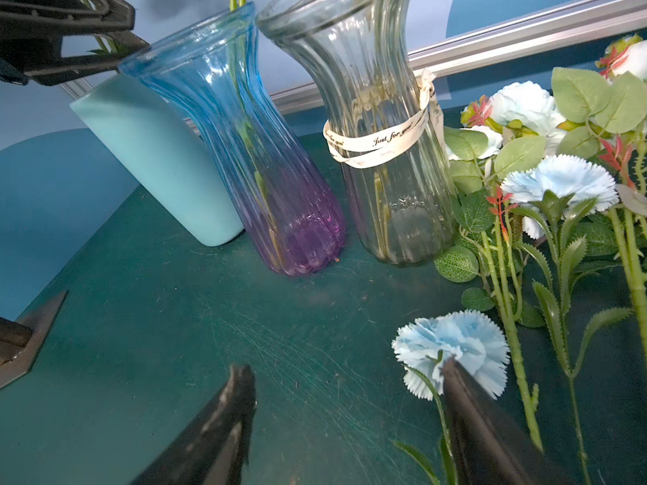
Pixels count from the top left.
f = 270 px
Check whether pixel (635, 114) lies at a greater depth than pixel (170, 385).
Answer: No
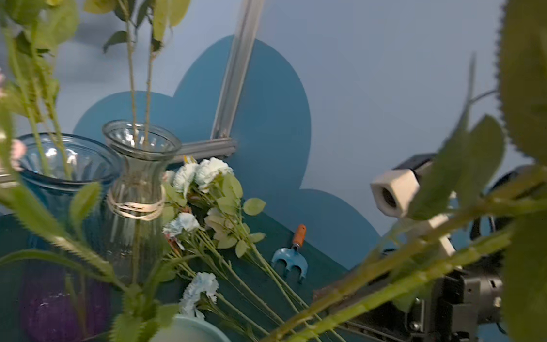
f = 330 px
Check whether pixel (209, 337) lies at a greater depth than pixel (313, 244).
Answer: No
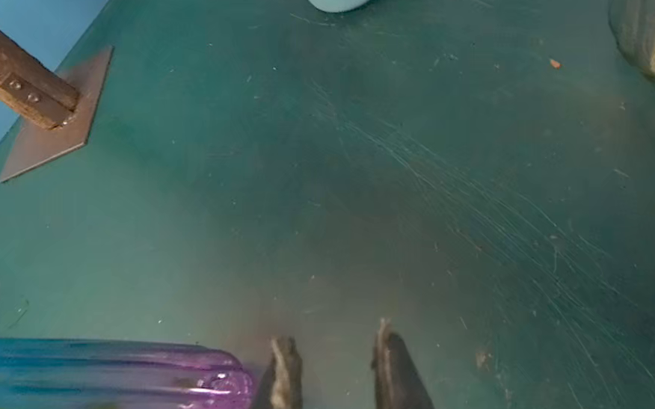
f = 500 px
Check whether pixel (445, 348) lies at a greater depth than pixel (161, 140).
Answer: No
